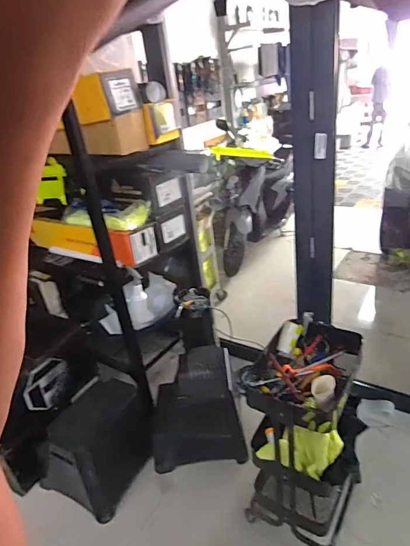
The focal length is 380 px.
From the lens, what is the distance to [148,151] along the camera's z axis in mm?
1745

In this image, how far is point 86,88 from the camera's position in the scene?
4.866 ft

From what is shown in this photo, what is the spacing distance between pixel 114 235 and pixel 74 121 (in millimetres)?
478

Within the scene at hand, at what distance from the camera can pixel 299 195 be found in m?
1.744

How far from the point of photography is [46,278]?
7.346 ft

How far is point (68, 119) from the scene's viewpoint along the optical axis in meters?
1.432

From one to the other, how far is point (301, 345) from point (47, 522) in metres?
1.363

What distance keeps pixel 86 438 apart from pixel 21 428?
302 mm

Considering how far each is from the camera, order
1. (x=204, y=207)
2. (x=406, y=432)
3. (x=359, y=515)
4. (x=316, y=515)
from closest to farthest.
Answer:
1. (x=316, y=515)
2. (x=359, y=515)
3. (x=406, y=432)
4. (x=204, y=207)

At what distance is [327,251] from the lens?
1768mm

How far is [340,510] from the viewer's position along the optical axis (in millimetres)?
1478

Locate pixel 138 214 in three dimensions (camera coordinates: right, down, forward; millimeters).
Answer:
(-310, -276, 1796)

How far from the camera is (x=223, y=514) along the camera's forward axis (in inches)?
70.06

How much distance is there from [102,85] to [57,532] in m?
1.884

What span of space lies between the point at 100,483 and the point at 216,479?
53.0 cm

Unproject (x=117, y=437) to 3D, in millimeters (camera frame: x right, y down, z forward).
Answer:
(-414, 777, 1825)

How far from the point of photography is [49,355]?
5.955 ft

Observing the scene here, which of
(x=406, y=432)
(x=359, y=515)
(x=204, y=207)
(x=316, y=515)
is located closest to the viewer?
(x=316, y=515)

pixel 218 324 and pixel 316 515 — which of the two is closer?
pixel 316 515

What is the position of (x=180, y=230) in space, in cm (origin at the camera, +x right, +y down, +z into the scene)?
(-12.9, -22.4, 201.0)

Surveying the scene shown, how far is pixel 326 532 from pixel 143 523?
0.826 m

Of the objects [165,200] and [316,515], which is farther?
[165,200]
